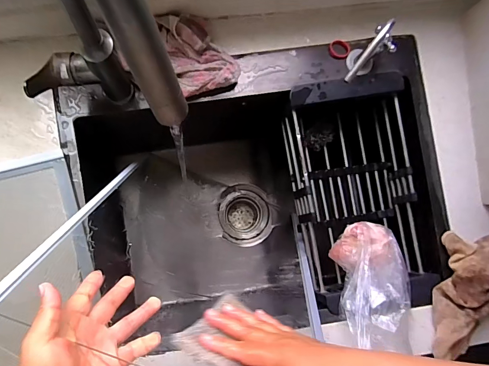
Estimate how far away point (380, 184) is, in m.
0.53
